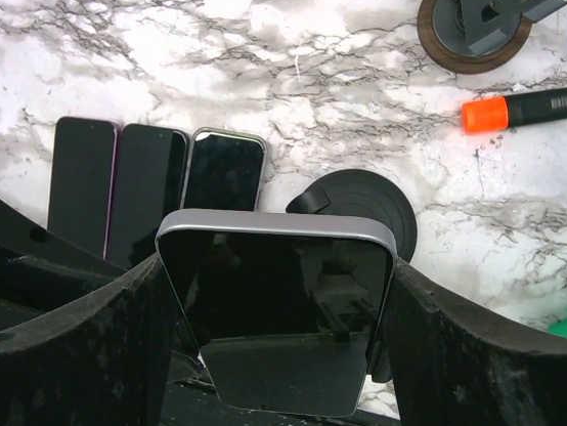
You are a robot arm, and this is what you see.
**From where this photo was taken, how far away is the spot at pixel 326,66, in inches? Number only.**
14.4

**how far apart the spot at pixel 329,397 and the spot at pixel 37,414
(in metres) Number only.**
0.129

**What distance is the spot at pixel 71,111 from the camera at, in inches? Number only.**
16.5

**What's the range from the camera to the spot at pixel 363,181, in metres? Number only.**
0.350

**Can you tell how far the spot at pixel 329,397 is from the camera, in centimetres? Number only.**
17.0

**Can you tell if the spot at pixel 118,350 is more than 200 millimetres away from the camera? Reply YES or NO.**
NO

